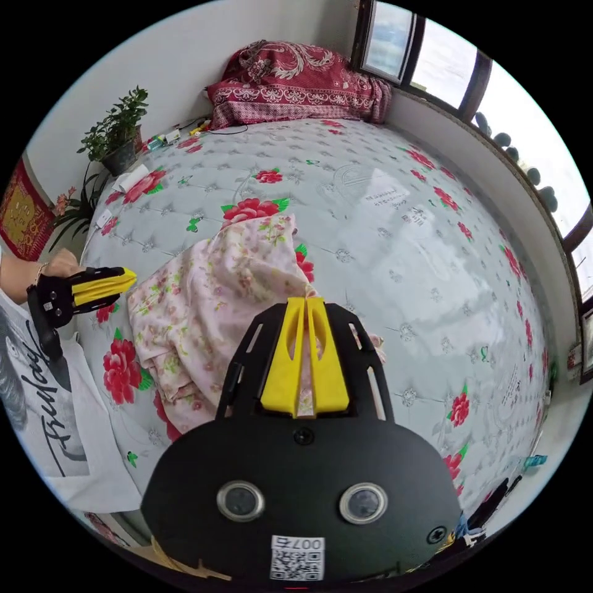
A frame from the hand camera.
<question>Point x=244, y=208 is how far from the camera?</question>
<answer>The camera is 0.344 m from point x=244, y=208.</answer>
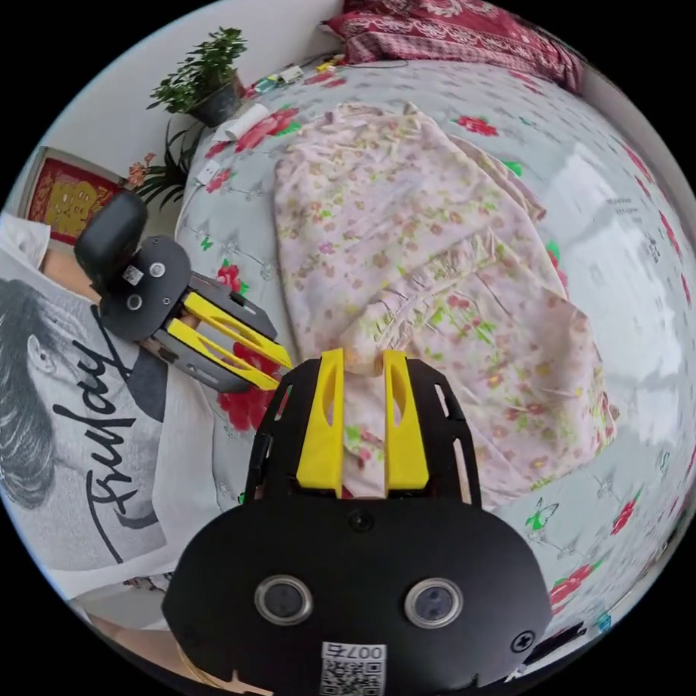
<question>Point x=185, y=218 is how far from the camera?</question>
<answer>The camera is 0.357 m from point x=185, y=218.</answer>
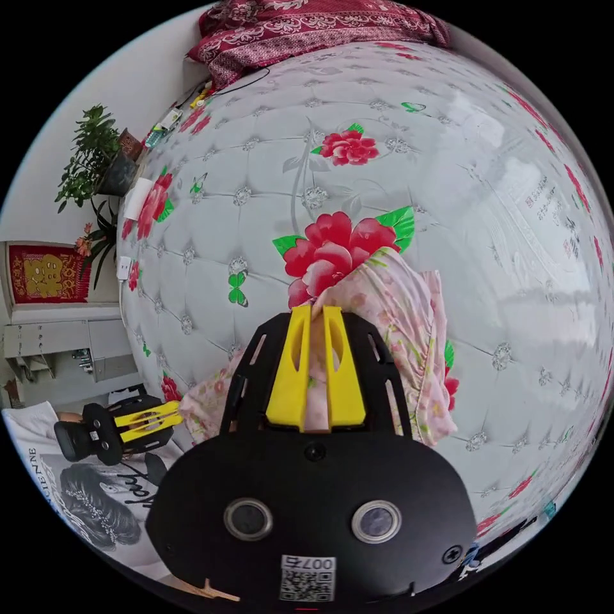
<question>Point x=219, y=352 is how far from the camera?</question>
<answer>The camera is 0.231 m from point x=219, y=352.</answer>
